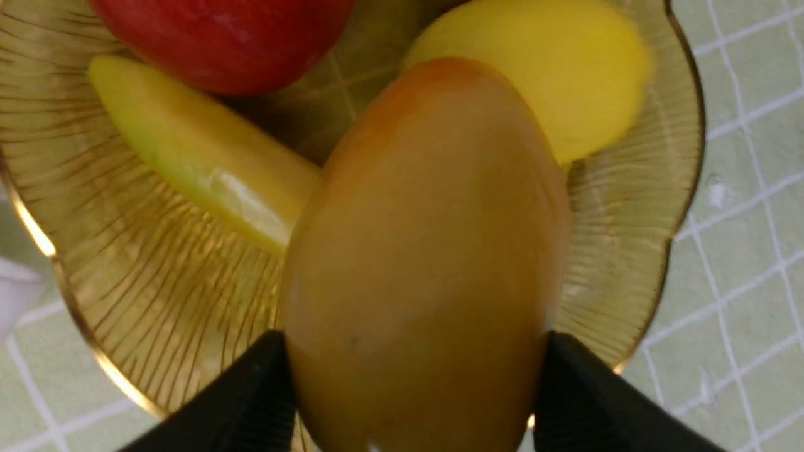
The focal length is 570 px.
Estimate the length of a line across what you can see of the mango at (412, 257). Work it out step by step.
Physical size ≈ 5.4 cm
Edge pixels: (291, 242), (561, 277)
Size in pixels = √((561 - 291)² + (277 - 242)²) = 272 px
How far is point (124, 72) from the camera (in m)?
0.181
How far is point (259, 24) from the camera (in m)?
0.151
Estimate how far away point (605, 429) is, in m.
0.083
